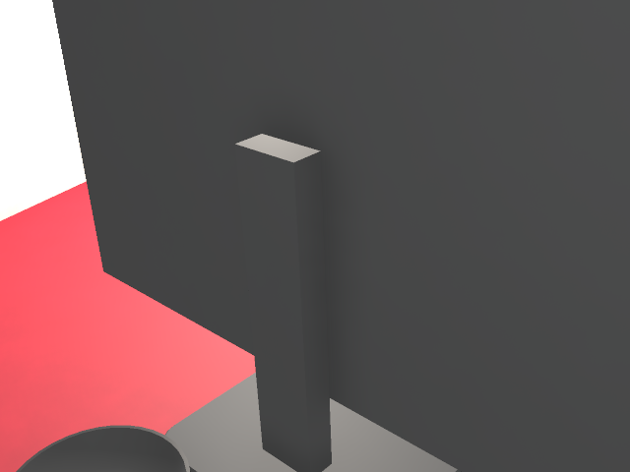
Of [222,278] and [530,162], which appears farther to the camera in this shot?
[222,278]

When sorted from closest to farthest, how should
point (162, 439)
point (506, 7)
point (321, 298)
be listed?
point (506, 7)
point (321, 298)
point (162, 439)

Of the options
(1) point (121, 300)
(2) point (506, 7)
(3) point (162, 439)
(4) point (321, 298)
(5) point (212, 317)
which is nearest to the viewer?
(2) point (506, 7)

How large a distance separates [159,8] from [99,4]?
0.080 metres

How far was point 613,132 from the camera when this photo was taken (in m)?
0.359

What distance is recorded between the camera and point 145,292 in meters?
0.738

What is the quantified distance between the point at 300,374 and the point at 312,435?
5.9cm

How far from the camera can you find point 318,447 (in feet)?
1.965

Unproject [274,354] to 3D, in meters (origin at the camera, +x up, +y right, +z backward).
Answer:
(-0.089, -0.031, -0.575)

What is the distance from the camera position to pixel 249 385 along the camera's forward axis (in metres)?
0.714

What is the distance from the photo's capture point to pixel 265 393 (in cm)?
60.4

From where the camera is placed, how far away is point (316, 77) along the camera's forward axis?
477mm

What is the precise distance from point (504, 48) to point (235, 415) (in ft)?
1.385

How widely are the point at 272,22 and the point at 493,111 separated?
6.49 inches

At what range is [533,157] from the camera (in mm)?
393

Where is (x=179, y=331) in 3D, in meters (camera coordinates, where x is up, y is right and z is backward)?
(-0.102, -0.144, -0.815)

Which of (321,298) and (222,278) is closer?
(321,298)

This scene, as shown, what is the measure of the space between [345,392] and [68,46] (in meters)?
0.381

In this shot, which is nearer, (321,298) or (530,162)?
(530,162)

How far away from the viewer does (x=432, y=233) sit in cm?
45.9

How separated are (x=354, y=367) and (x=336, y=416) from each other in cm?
13.1

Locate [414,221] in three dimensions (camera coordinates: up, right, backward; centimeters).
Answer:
(0.9, 6.1, -46.5)

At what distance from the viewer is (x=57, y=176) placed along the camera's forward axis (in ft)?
3.760
